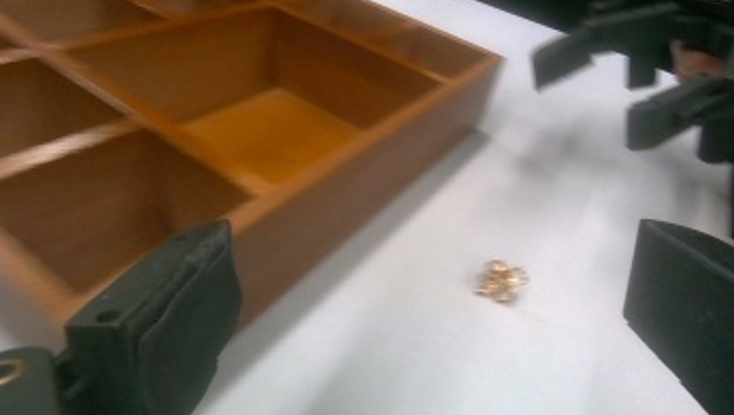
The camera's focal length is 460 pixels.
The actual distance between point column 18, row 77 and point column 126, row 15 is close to 3.4 inches.
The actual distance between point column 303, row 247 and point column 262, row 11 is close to 6.4 inches.
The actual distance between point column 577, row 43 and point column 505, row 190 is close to 3.7 inches.
